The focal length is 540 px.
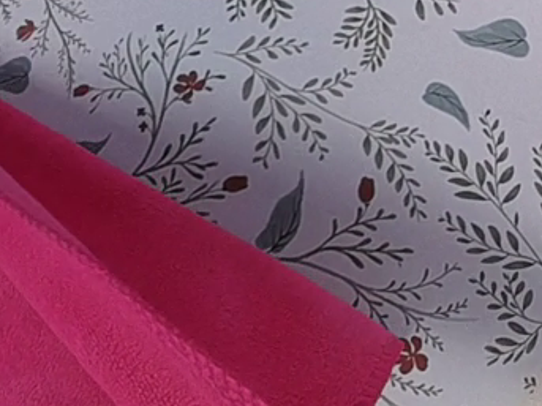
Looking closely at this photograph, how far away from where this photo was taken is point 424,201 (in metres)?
0.197

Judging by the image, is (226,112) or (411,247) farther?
(226,112)

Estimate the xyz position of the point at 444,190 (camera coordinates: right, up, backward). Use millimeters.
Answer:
(66, 5, -197)

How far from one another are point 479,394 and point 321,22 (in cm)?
16.1

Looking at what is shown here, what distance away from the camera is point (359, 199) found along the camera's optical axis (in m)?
0.201

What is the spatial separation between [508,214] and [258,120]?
104mm

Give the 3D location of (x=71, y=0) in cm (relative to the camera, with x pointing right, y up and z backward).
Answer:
(-9.8, 9.8, -23.9)

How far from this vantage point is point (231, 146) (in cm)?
21.2

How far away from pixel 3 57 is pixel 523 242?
0.818ft

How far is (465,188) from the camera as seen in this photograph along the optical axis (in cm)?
19.6

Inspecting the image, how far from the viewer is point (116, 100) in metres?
0.224

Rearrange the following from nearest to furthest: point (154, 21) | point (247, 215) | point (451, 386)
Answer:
point (451, 386)
point (247, 215)
point (154, 21)

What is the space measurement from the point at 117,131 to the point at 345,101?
0.095 m

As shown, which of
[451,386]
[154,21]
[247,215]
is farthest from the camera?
[154,21]

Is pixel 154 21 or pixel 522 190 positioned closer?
pixel 522 190

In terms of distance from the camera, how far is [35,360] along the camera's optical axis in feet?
0.673

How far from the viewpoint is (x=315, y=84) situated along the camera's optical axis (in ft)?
0.695

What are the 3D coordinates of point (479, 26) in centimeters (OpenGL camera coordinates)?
(8.7, 7.4, -20.7)

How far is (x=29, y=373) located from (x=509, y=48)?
0.243 meters

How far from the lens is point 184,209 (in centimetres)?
20.1

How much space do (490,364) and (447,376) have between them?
0.017 meters

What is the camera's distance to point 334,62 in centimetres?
21.3

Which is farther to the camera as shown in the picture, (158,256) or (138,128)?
(138,128)
